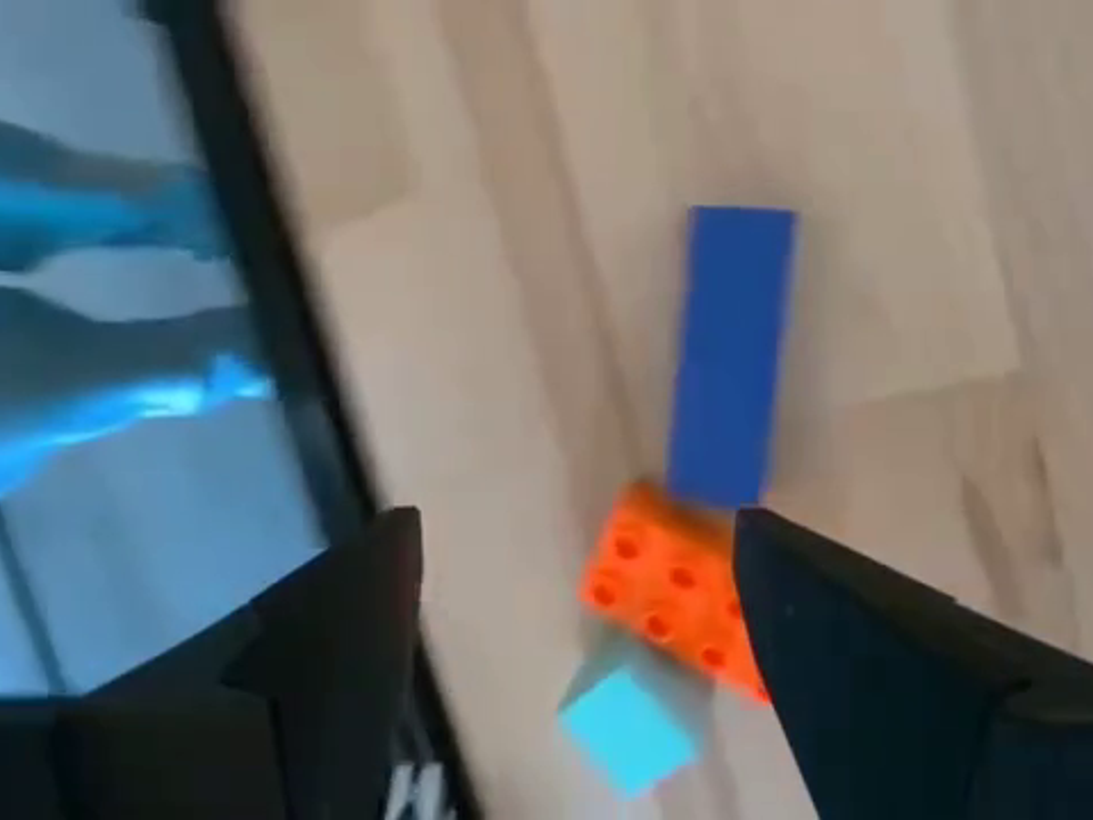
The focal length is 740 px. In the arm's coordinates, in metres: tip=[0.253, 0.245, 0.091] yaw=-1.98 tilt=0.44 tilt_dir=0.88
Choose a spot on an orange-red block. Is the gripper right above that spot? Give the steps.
Orange-red block: pixel (681, 579)
Where the gripper would land: (700, 408)
Error right in the picture ≈ 0.000 m
Error up in the picture ≈ -0.041 m
Picture right, in the arm's axes = (cos(yaw), sin(yaw)) = (cos(-1.98), sin(-1.98)) = (-0.398, -0.917)
Picture up, in the arm's axes = (-sin(yaw), cos(yaw)) = (0.917, -0.398)
Move = error right * picture right + error up * picture up = 0.000 * (-0.398, -0.917) + (-0.041) * (0.917, -0.398) = (-0.038, 0.016) m
New position = tip + move = (0.253, 0.245) + (-0.038, 0.016) = (0.215, 0.261) m
Distance to move = sqrt((-0.038)^2 + 0.016^2) = 0.041 m
Lined up (within 0.02 m)? 0.041 >= 0.02, so no
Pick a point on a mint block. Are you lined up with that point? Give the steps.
Mint block: pixel (618, 727)
Where the gripper would land: (700, 408)
Error right in the picture ≈ -0.012 m
Error up in the picture ≈ -0.081 m
Picture right, in the arm's axes = (cos(yaw), sin(yaw)) = (cos(-1.98), sin(-1.98)) = (-0.398, -0.917)
Picture up, in the arm's axes = (-sin(yaw), cos(yaw)) = (0.917, -0.398)
Move = error right * picture right + error up * picture up = -0.012 * (-0.398, -0.917) + (-0.081) * (0.917, -0.398) = (-0.070, 0.043) m
New position = tip + move = (0.253, 0.245) + (-0.070, 0.043) = (0.183, 0.288) m
Distance to move = sqrt((-0.070)^2 + 0.043^2) = 0.082 m
Lined up (within 0.02 m)? 0.082 >= 0.02, so no
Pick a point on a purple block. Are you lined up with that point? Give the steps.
Purple block: pixel (732, 351)
Where the gripper would land: (700, 408)
Error right in the picture ≈ 0.007 m
Error up in the picture ≈ 0.015 m
Picture right, in the arm's axes = (cos(yaw), sin(yaw)) = (cos(-1.98), sin(-1.98)) = (-0.398, -0.917)
Picture up, in the arm's axes = (-sin(yaw), cos(yaw)) = (0.917, -0.398)
Move = error right * picture right + error up * picture up = 0.007 * (-0.398, -0.917) + 0.015 * (0.917, -0.398) = (0.011, -0.012) m
New position = tip + move = (0.253, 0.245) + (0.011, -0.012) = (0.264, 0.233) m
Distance to move = sqrt(0.011^2 + (-0.012)^2) = 0.016 m
Lined up (within 0.02 m)? 0.016 < 0.02, so yes
